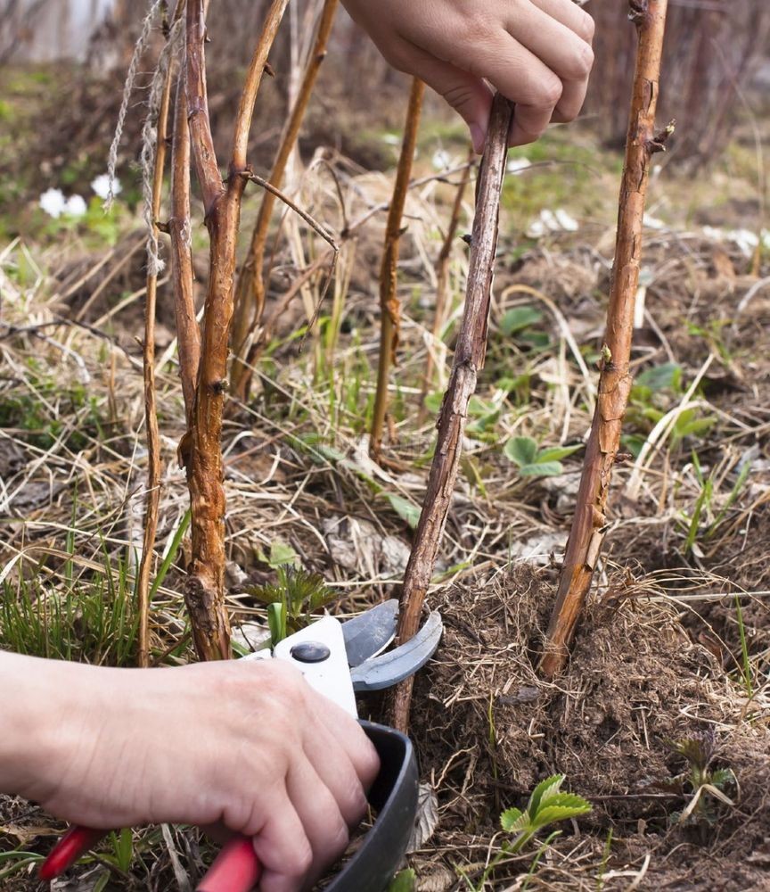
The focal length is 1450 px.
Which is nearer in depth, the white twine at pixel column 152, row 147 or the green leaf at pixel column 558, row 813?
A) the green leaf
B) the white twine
A
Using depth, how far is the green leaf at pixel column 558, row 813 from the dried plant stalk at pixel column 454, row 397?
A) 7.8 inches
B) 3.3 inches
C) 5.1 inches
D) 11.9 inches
A
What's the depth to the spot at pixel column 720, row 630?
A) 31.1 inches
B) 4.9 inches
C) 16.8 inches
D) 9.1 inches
A
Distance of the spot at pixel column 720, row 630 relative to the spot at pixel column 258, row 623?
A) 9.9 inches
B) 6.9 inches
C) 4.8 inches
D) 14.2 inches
A
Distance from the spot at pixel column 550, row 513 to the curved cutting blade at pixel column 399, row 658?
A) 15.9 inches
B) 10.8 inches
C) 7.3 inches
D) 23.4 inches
B
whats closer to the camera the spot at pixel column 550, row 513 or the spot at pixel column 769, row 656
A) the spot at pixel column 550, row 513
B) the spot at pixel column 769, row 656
B
